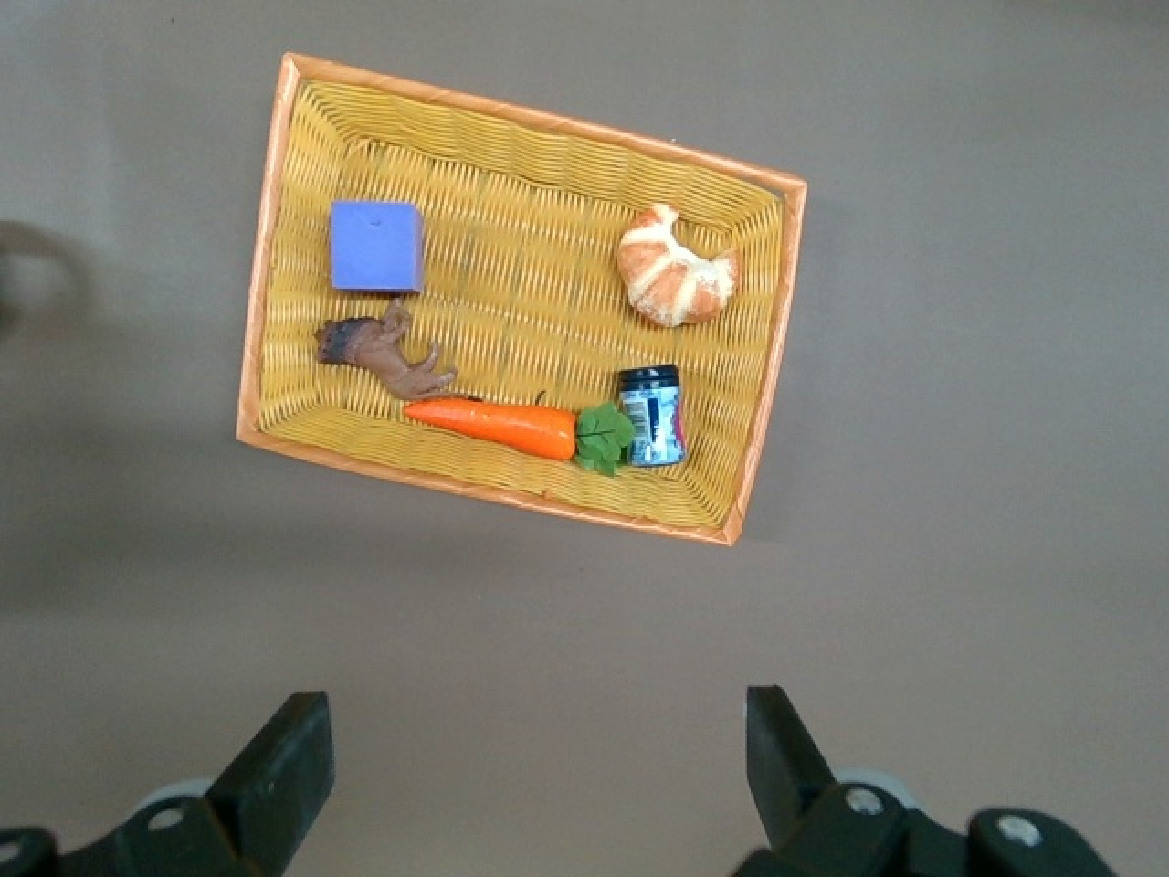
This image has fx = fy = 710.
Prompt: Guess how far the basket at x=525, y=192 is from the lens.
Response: About 58.0 centimeters

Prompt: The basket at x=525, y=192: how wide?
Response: About 39.9 centimeters

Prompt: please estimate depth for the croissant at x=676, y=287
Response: About 55.0 centimeters

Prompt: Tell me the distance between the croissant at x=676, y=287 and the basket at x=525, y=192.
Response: About 15.1 centimeters

